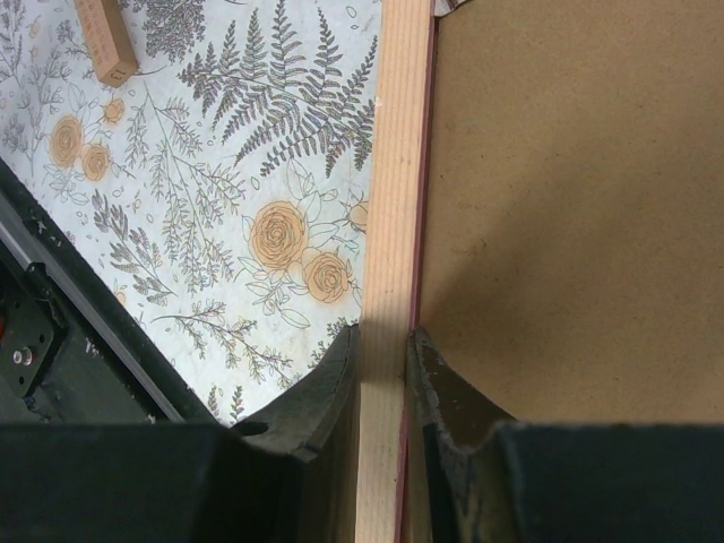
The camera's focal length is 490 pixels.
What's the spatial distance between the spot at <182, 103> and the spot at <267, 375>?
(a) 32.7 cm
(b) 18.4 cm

b

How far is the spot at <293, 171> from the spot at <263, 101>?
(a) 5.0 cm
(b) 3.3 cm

a

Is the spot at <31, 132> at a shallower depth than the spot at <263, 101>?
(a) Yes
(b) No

b

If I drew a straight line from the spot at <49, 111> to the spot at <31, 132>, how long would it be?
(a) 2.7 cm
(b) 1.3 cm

a

